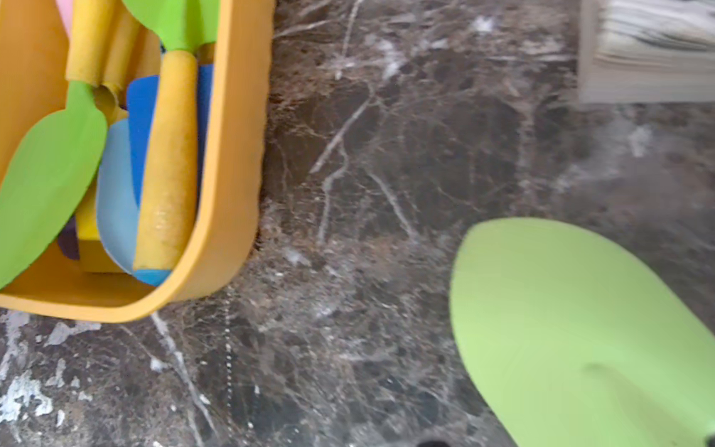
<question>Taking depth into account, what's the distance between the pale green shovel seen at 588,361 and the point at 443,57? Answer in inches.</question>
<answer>5.2 inches</answer>
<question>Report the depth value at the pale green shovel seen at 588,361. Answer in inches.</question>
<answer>7.7 inches</answer>
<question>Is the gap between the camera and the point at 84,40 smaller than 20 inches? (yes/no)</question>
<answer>Yes</answer>
